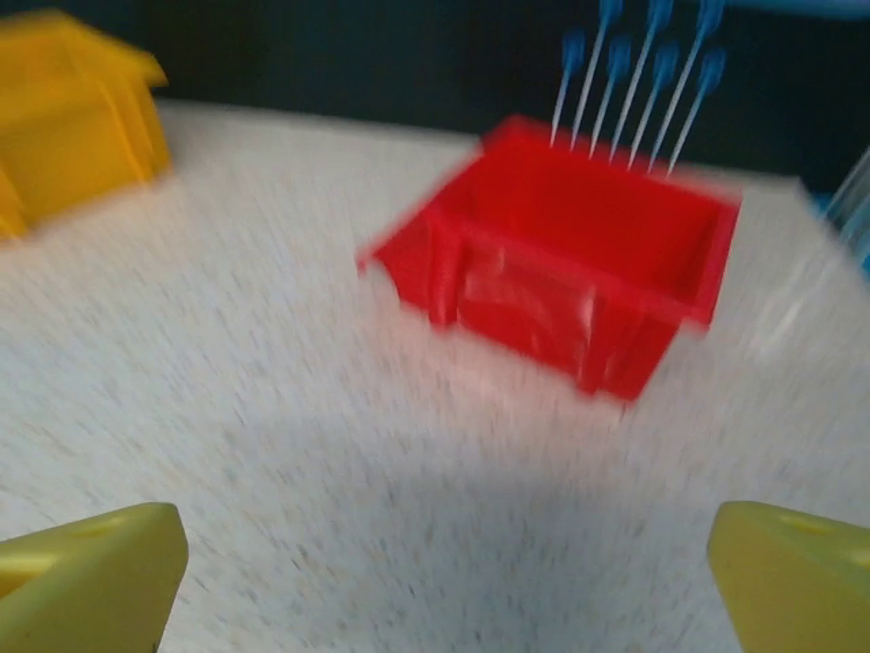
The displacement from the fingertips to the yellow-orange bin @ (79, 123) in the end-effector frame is 23 cm to the left, 4 cm up and 29 cm forward.
